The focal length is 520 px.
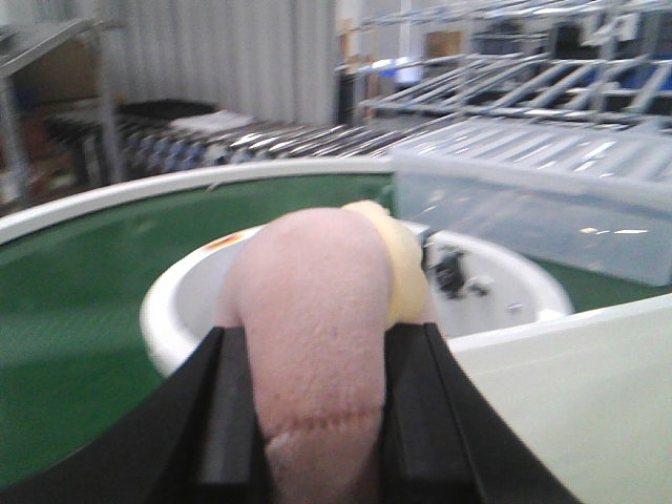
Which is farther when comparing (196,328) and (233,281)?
(196,328)

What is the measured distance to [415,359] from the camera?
0.108m

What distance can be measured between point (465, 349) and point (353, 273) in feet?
0.848

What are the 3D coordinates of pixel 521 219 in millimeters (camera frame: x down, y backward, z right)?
(-19, -993, 379)

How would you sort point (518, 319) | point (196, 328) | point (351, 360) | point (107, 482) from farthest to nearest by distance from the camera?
point (196, 328)
point (518, 319)
point (351, 360)
point (107, 482)

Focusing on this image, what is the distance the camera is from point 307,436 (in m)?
0.099

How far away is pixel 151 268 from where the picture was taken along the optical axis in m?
1.043

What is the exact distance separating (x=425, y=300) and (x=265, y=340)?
0.129ft

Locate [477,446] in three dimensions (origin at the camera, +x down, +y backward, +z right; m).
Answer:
(0.034, -0.083, 0.025)

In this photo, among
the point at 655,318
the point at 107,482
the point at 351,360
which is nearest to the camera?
the point at 107,482

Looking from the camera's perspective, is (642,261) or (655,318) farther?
(642,261)

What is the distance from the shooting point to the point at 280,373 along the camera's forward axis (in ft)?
0.339

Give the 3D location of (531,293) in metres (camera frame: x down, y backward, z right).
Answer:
(0.097, -0.801, 0.322)

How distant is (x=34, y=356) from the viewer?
76.6 cm

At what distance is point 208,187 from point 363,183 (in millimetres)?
469

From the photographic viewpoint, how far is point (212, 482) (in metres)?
0.086

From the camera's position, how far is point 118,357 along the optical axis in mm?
753

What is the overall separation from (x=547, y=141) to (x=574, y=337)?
2.941ft

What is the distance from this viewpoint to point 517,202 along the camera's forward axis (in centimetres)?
98.3

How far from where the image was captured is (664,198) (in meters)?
0.805

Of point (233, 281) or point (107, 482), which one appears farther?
point (233, 281)

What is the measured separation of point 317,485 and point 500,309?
878 millimetres

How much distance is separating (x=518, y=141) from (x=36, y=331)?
102.0 cm
